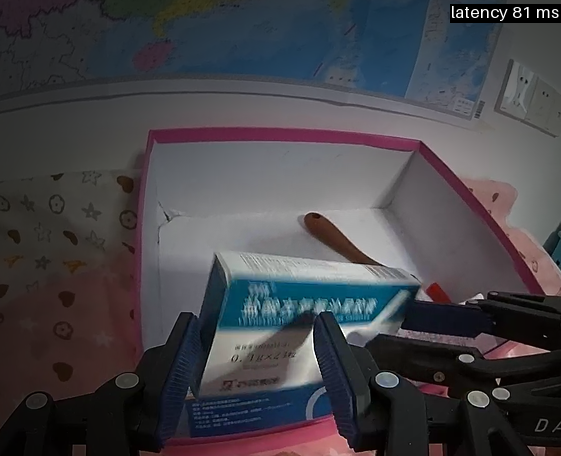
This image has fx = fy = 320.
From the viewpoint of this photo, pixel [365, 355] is 9.3 cm away.
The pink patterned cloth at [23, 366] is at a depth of 17.4 cm.
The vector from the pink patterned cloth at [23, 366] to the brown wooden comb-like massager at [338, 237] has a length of 32.3 cm.
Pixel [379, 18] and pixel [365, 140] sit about 13.4 cm from each other.
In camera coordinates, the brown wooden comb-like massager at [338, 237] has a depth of 33.0 cm.
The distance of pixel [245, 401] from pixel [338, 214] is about 27.9 cm.
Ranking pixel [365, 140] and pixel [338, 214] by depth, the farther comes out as pixel [338, 214].
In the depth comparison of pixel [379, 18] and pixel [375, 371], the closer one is pixel [375, 371].
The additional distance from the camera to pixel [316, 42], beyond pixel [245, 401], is 14.7 cm.
